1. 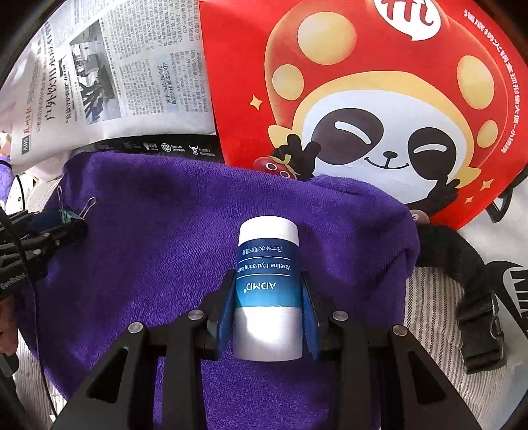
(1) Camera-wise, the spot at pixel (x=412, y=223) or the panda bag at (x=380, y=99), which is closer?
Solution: I'd say the panda bag at (x=380, y=99).
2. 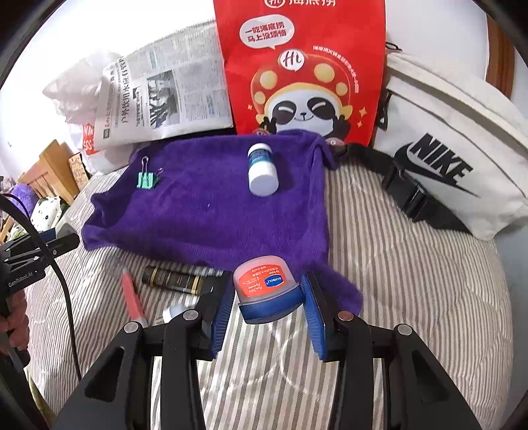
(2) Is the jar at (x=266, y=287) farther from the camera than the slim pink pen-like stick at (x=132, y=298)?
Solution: nope
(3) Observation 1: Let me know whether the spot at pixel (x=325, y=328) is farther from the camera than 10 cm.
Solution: nope
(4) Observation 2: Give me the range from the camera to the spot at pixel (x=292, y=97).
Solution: I'd say 24.7 cm.
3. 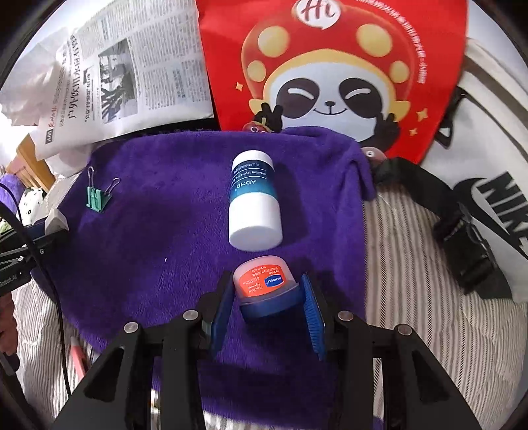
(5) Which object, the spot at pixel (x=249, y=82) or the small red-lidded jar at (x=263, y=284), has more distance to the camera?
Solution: The spot at pixel (x=249, y=82), I'd say.
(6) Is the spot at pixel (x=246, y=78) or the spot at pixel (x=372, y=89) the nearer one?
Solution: The spot at pixel (x=372, y=89), by the look of it.
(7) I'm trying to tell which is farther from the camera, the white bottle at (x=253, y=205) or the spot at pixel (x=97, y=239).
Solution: The spot at pixel (x=97, y=239), I'd say.
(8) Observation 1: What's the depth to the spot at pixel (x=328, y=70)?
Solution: About 7.3 cm.
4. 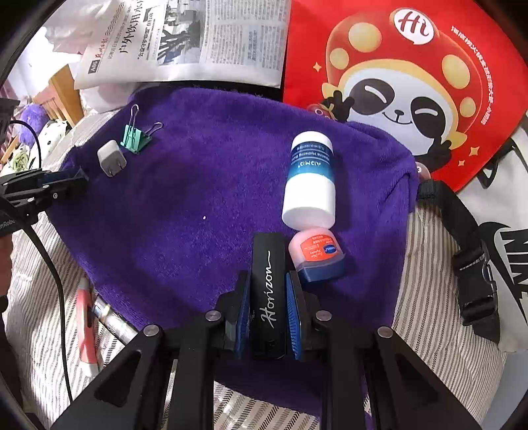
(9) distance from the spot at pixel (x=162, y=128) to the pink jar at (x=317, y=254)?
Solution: Estimated: 22.1 cm.
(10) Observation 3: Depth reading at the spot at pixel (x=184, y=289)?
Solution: Maybe 13.4 cm.
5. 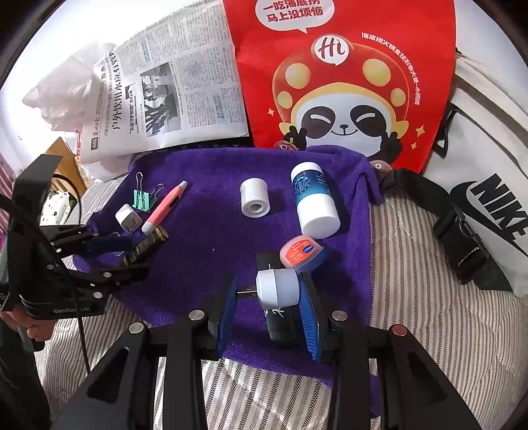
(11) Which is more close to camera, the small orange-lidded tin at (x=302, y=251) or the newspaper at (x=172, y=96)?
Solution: The small orange-lidded tin is the nearer one.
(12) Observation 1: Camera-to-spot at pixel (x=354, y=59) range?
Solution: It's roughly 6.3 cm from the lens.
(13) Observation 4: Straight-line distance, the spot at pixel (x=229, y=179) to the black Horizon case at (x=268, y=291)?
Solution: I get 10.0 cm.
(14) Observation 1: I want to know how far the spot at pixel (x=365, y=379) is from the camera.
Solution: The spot at pixel (x=365, y=379) sits about 4.1 cm away.
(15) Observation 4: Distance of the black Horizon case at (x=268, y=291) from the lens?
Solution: About 11.3 cm.
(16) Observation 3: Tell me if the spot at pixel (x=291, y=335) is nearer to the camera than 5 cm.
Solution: nope
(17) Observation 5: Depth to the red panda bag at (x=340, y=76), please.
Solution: It's about 14.9 cm away.
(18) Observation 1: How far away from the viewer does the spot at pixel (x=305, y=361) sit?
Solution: 10.3 cm, roughly.
